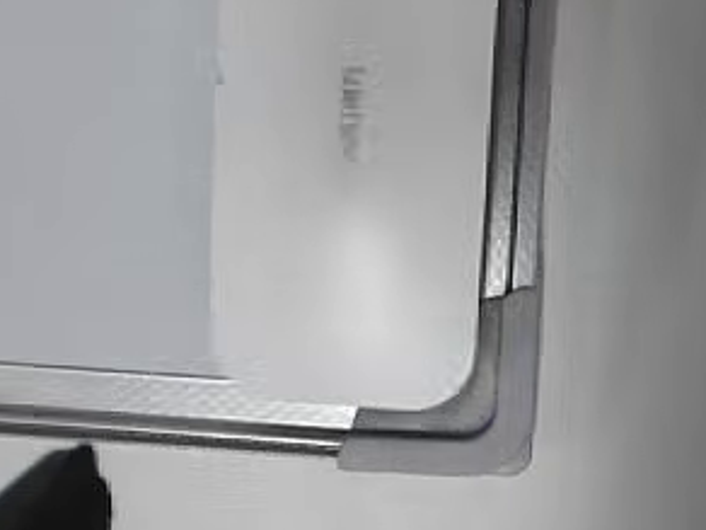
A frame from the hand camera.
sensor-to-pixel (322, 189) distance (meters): 0.287
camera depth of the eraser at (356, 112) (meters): 0.285
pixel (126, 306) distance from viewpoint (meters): 0.318
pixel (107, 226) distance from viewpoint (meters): 0.317
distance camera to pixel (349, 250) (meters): 0.286
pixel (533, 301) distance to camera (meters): 0.298
